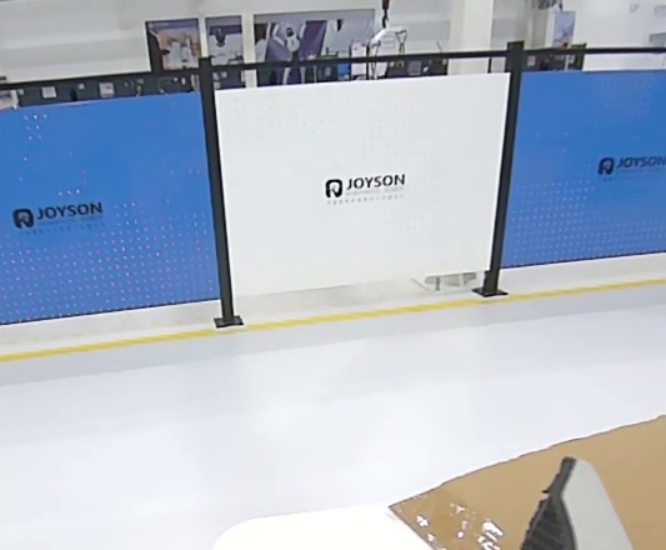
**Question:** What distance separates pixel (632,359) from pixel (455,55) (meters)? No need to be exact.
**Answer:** 1.6 meters

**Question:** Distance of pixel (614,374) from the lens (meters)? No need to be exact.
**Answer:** 2.4 meters

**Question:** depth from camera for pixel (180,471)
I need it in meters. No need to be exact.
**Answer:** 1.7 meters

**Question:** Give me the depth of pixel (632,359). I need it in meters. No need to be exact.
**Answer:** 2.5 meters

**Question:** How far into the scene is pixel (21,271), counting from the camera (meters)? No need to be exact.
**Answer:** 2.6 meters

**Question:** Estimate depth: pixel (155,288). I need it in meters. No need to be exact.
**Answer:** 2.8 meters

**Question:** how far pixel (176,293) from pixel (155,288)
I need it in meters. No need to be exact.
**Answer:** 0.1 meters

